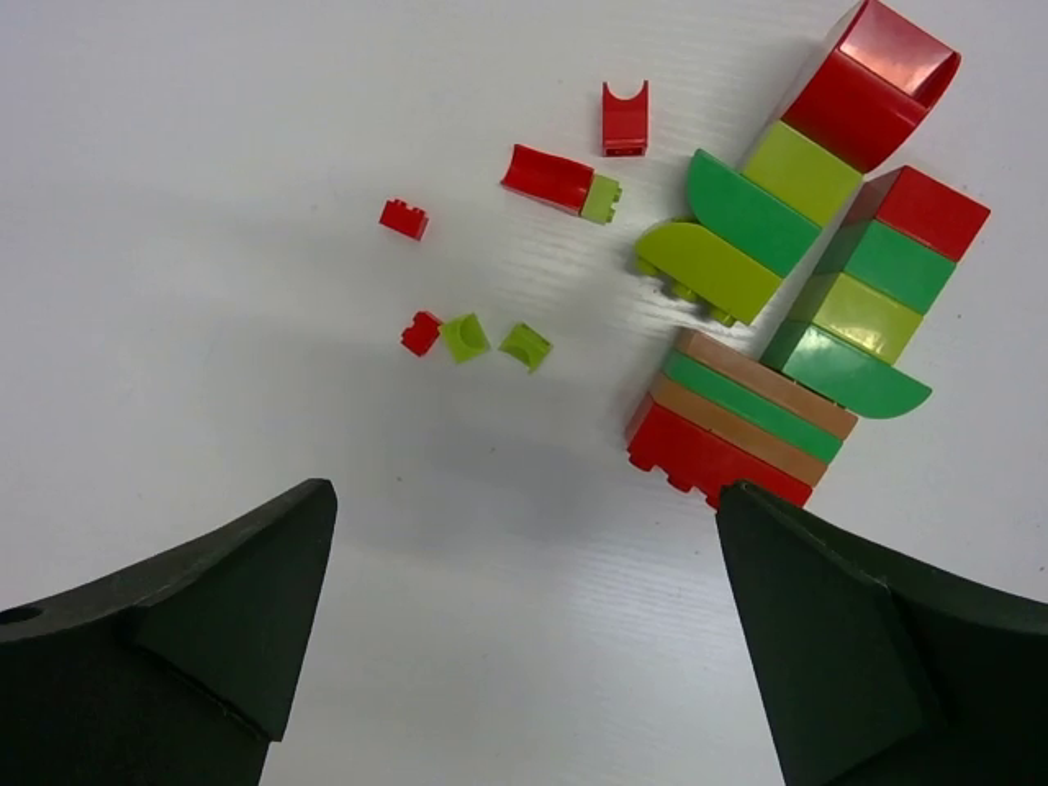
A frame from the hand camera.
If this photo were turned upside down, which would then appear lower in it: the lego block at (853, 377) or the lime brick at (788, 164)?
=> The lime brick.
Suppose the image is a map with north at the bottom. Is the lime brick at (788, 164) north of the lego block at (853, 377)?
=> No.
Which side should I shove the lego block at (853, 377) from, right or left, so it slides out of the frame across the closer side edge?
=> Left.
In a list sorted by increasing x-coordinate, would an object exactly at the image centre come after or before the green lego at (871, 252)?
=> Before.
